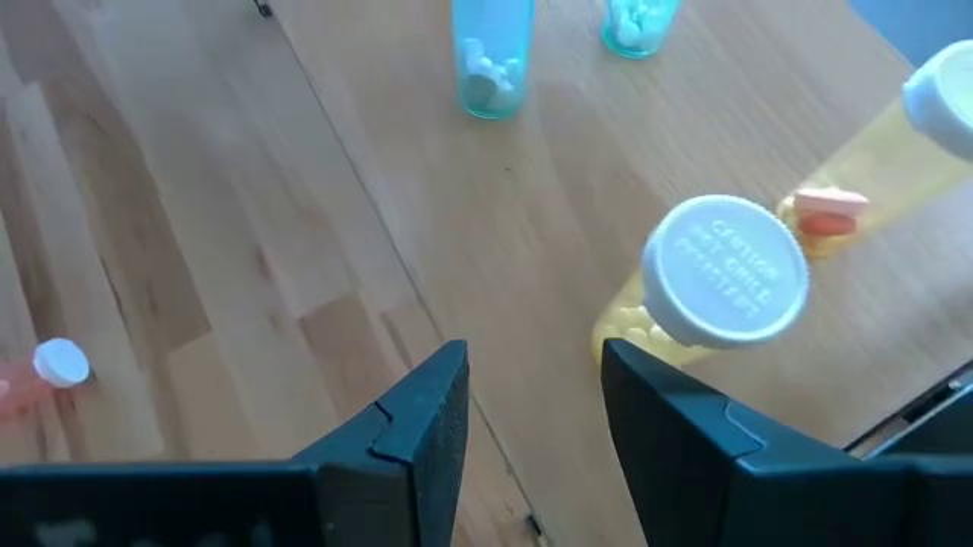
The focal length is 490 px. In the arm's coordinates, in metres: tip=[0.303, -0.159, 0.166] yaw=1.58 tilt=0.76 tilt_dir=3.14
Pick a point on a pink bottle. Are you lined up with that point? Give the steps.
Pink bottle: at (55, 369)
Going straight down, the gripper lands at: (533, 382)
Offset right in the picture ≈ -0.238 m
Offset up in the picture ≈ 0.026 m
Picture right, in the arm's axes = (cos(yaw), sin(yaw)) = (cos(1.58), sin(1.58)) = (-0.009, 1.000)
Picture up, in the arm's axes = (-sin(yaw), cos(yaw)) = (-1.000, -0.009)
Move = offset right · picture right + offset up · picture up = -0.238 · (-0.009, 1.000) + 0.026 · (-1.000, -0.009) = (-0.024, -0.238) m
New position = tip + move = (0.303, -0.159) + (-0.024, -0.238) = (0.279, -0.397) m
Distance to move = √((-0.024)² + (-0.238)²) = 0.239 m
Lined up (within 0.02 m)? 0.239 ≥ 0.02, so no
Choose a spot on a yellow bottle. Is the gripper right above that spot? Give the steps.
Yellow bottle: at (715, 295)
Going straight down, the gripper lands at: (533, 382)
Offset right in the picture ≈ 0.024 m
Offset up in the picture ≈ 0.003 m
Picture right, in the arm's axes = (cos(yaw), sin(yaw)) = (cos(1.58), sin(1.58)) = (-0.009, 1.000)
Picture up, in the arm's axes = (-sin(yaw), cos(yaw)) = (-1.000, -0.009)
Move = offset right · picture right + offset up · picture up = 0.024 · (-0.009, 1.000) + 0.003 · (-1.000, -0.009) = (-0.003, 0.024) m
New position = tip + move = (0.303, -0.159) + (-0.003, 0.024) = (0.300, -0.135) m
Distance to move = √((-0.003)² + 0.024²) = 0.024 m
Lined up (within 0.02 m)? 0.024 ≥ 0.02, so no
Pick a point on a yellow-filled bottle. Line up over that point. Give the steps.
Yellow-filled bottle: at (903, 160)
Going straight down, the gripper lands at: (533, 382)
Offset right in the picture ≈ 0.081 m
Offset up in the picture ≈ 0.042 m
Picture right, in the arm's axes = (cos(yaw), sin(yaw)) = (cos(1.58), sin(1.58)) = (-0.009, 1.000)
Picture up, in the arm's axes = (-sin(yaw), cos(yaw)) = (-1.000, -0.009)
Move = offset right · picture right + offset up · picture up = 0.081 · (-0.009, 1.000) + 0.042 · (-1.000, -0.009) = (-0.043, 0.081) m
New position = tip + move = (0.303, -0.159) + (-0.043, 0.081) = (0.260, -0.078) m
Distance to move = √((-0.043)² + 0.081²) = 0.092 m
Already lined up (within 0.02 m)? 0.092 ≥ 0.02, so no
